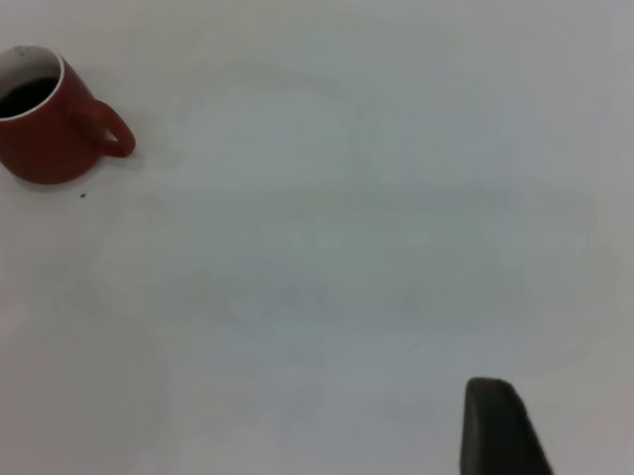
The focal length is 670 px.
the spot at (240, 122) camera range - 62.9 centimetres
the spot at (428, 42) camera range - 67.2 centimetres
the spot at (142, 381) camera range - 50.3 centimetres
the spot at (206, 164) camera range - 60.6 centimetres
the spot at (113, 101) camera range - 64.9 centimetres
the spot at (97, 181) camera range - 60.1 centimetres
